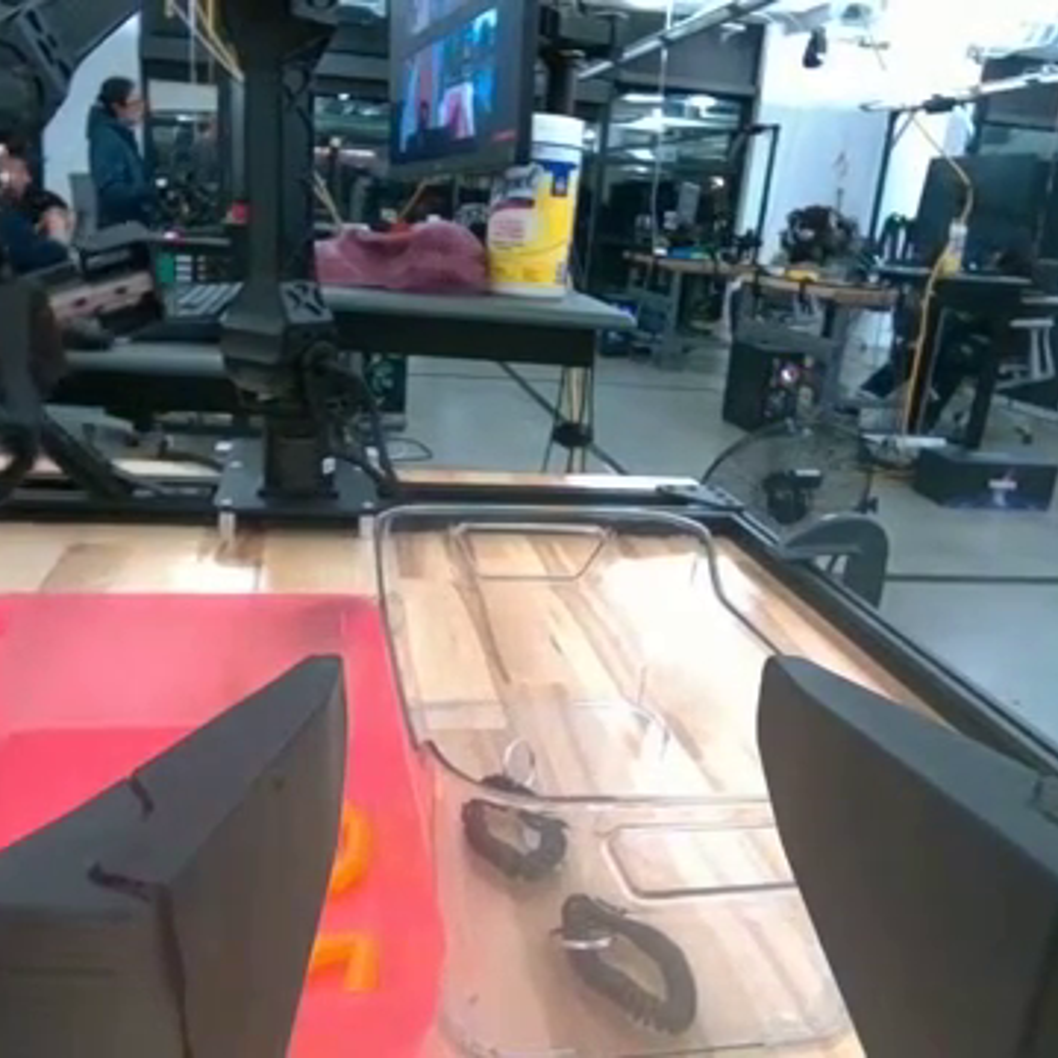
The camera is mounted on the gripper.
Q1. Which lies at the greater depth: the black spring keychain at [592, 927] or the red tray?
A1. The red tray

Q2. how long is the black spring keychain at [592, 927]
(in centimeters)
A2. Roughly 6.0 centimeters

